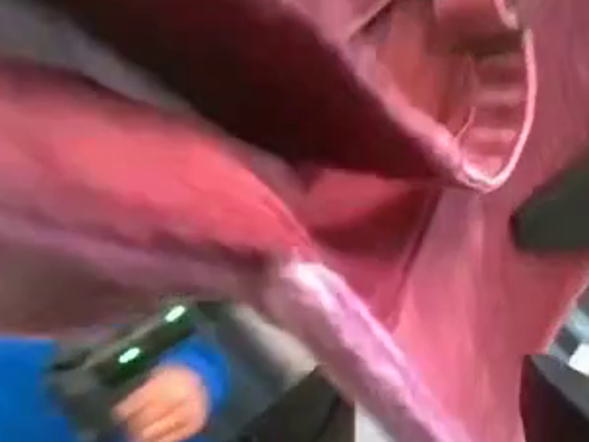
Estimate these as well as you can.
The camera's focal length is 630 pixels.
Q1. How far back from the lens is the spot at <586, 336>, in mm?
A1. ~692 millimetres

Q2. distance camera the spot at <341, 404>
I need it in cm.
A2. ~8.4 centimetres

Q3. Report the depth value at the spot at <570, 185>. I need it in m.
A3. ~0.176 metres

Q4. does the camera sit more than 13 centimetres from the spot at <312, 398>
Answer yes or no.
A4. no

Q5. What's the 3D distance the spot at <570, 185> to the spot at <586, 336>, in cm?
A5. ~59.6 centimetres

